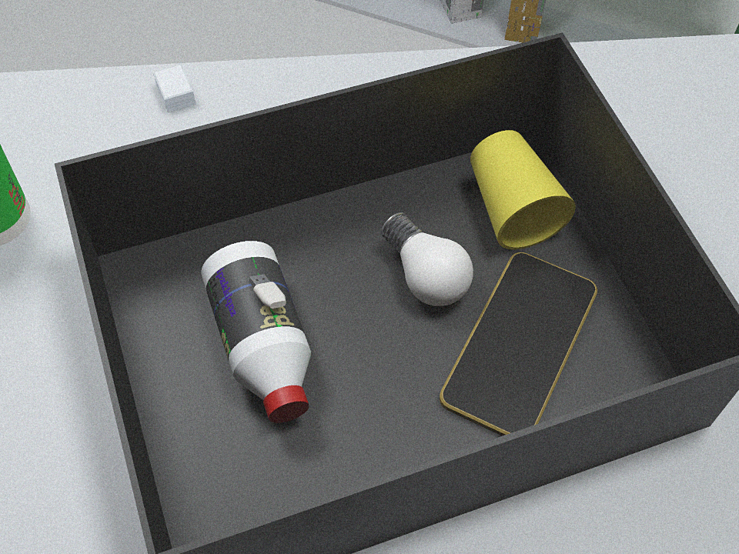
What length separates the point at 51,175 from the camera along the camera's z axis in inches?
32.73

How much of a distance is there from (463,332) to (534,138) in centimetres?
20.9

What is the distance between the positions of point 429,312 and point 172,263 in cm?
21.2

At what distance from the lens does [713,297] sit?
2.139ft

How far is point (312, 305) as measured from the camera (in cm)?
76.3

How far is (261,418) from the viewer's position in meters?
0.71

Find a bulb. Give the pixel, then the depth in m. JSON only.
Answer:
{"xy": [429, 261], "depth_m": 0.726}

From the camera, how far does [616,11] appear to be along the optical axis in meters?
2.02

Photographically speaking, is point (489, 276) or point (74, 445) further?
point (489, 276)

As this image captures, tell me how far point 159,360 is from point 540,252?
0.32m

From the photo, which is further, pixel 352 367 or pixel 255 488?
pixel 352 367

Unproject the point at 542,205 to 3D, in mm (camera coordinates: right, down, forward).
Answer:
(143, -59, 798)

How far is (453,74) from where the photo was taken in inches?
29.60

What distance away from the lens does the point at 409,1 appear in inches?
78.97

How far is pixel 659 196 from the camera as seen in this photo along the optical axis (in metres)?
0.68

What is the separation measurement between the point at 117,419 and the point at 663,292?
40.1cm

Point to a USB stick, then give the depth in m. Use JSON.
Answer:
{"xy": [267, 292], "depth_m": 0.686}

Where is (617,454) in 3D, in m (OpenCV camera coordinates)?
(0.177, 0.127, 0.691)

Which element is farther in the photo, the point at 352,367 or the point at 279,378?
the point at 352,367
